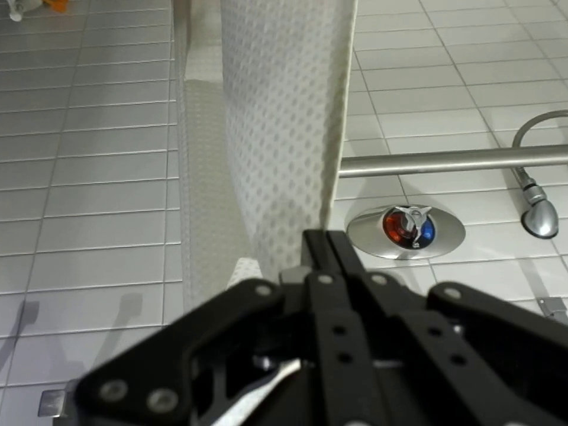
The depth of the valve at pixel column 404, row 231 is 77 centimeters.
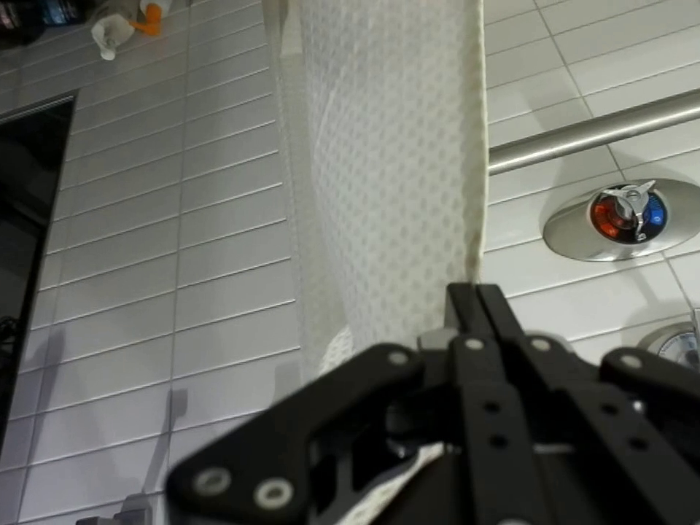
The depth of the spot at pixel column 95, row 464 is 73 centimeters.
